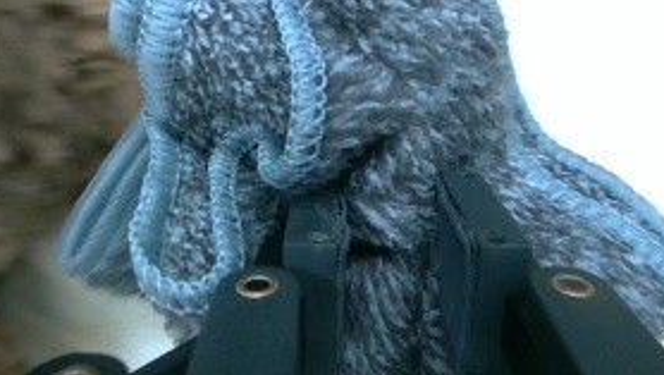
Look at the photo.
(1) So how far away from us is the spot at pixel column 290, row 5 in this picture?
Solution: It's roughly 8.8 cm from the lens.
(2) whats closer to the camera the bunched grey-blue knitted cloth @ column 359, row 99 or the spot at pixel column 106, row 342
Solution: That's the bunched grey-blue knitted cloth @ column 359, row 99.
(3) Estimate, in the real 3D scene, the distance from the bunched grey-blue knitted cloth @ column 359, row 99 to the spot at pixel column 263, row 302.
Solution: I get 3.9 cm.
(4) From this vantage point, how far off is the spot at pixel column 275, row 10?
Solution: Around 8.7 cm.
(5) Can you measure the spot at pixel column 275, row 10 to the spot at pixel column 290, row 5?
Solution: Close to 0.3 cm.
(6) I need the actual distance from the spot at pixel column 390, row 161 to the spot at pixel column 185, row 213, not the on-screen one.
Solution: My estimate is 3.8 cm.
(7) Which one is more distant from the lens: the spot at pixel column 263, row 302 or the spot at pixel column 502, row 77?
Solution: Looks like the spot at pixel column 502, row 77.
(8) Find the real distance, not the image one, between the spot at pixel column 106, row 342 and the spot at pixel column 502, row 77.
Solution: Close to 11.4 cm.
